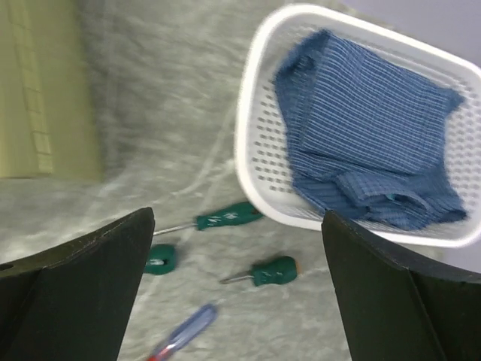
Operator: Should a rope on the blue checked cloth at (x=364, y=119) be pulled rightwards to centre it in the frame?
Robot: No.
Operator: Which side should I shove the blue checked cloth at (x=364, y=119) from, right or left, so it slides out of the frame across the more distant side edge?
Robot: Right.
